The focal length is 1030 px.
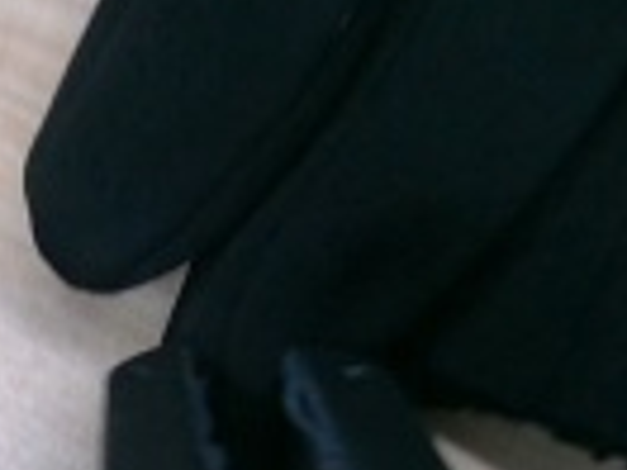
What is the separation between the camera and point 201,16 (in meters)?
0.12

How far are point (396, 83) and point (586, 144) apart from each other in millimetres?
23

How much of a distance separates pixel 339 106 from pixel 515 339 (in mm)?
33

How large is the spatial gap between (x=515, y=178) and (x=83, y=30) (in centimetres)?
5.1

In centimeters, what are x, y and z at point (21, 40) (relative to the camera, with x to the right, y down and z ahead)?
(-3.4, -2.2, 11.8)

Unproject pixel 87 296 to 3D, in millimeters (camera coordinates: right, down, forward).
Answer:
(-26, 7, 116)

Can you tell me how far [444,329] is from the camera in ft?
0.35

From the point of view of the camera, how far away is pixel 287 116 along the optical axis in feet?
0.39

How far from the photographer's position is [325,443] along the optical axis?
8.3 centimetres

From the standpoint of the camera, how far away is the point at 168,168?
0.12m

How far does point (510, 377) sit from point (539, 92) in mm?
32

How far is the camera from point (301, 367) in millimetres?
94

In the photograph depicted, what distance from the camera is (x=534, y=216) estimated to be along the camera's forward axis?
122mm

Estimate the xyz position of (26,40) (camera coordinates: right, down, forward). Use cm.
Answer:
(-3.3, -2.2, 11.8)

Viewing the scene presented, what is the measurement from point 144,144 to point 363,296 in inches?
1.28

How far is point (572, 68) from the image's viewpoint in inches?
4.80

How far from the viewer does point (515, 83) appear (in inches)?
4.74
